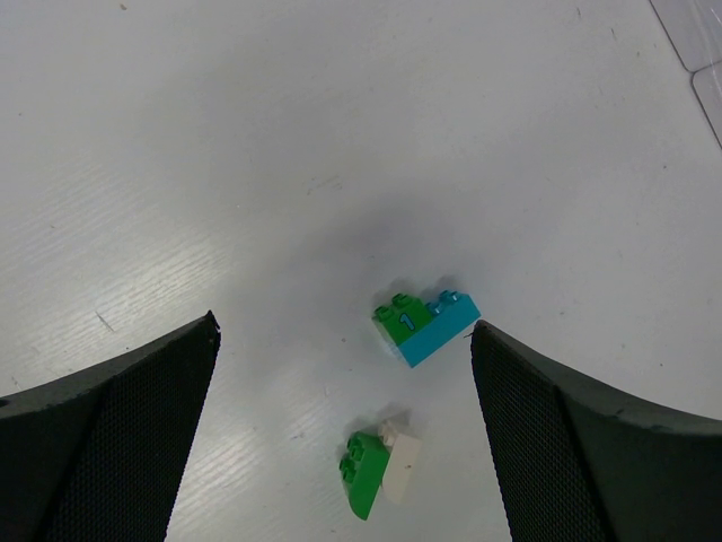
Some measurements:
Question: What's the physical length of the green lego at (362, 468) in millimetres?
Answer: About 47 mm

